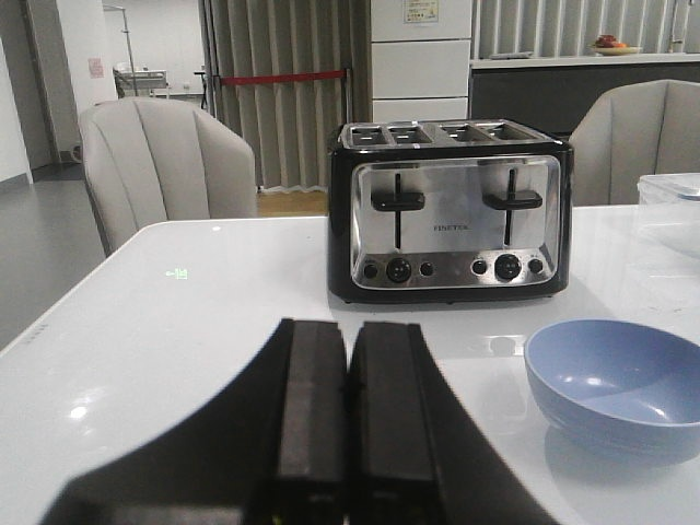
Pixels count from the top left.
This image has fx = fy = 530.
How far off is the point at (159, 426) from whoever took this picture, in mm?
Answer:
412 mm
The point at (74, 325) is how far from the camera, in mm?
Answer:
578 mm
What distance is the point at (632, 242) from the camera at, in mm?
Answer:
767 mm
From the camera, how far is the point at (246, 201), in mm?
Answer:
1729 mm
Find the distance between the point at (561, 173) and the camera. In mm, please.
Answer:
546 mm
